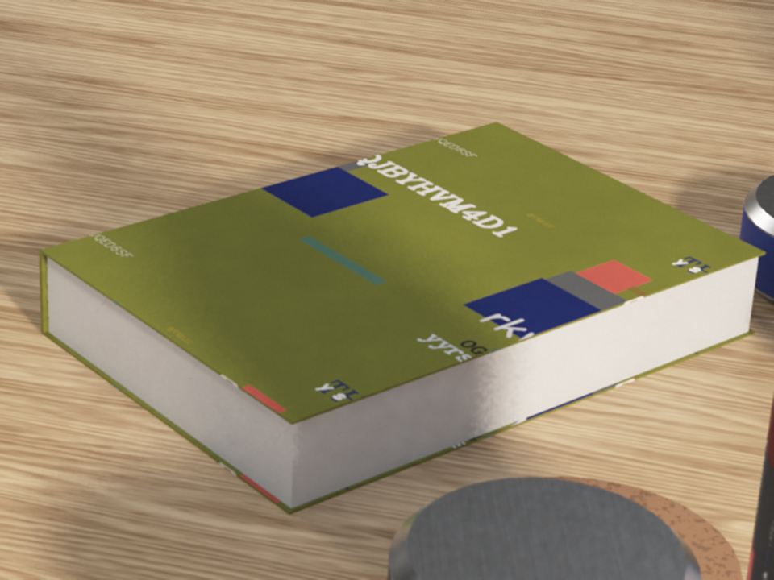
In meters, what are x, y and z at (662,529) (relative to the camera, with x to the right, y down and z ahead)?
(0.066, 0.058, 0.537)

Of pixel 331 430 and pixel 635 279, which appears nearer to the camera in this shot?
pixel 331 430

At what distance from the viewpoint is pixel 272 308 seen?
79.4cm

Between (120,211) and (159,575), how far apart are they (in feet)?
0.90

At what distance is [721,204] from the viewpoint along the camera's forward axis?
98.0cm

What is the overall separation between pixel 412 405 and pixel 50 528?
129 mm

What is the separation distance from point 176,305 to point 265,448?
0.250 feet

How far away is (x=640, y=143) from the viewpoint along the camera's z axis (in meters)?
1.04

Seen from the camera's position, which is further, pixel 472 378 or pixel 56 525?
pixel 472 378

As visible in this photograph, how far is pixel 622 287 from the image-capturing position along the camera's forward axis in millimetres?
822

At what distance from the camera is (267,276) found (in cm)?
81.6

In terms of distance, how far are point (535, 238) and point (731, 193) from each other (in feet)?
0.55

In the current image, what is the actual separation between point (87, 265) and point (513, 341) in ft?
0.53

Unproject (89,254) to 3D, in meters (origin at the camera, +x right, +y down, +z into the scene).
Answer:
(-0.110, -0.013, 0.825)

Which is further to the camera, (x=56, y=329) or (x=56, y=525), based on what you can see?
(x=56, y=329)

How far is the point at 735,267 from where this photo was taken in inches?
33.42

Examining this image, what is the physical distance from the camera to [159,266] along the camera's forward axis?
820 millimetres

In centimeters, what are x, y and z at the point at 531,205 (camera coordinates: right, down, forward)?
(5.7, -3.4, 88.4)

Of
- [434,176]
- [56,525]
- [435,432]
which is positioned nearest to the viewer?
[56,525]

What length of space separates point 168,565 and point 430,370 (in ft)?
0.38

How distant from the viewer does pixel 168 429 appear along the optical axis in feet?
2.57

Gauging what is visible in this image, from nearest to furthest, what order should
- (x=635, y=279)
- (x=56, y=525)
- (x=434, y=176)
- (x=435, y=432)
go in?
(x=56, y=525)
(x=435, y=432)
(x=635, y=279)
(x=434, y=176)

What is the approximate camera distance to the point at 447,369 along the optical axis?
2.508ft
